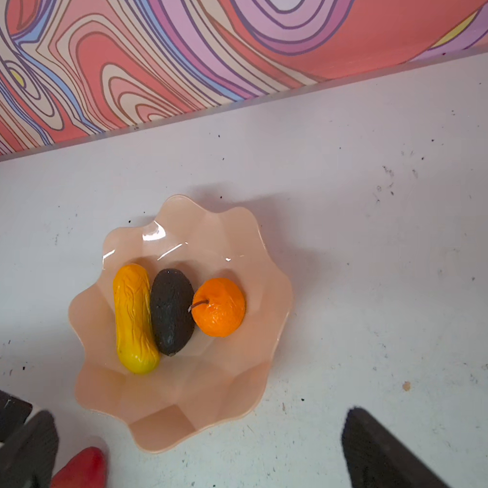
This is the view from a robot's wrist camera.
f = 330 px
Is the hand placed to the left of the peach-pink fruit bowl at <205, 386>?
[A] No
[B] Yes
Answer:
B
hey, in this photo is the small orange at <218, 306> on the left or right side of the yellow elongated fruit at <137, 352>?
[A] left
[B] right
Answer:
B
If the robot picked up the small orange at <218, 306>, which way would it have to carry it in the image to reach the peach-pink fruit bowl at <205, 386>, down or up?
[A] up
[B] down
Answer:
B
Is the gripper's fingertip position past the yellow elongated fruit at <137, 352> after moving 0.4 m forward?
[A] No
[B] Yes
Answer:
B
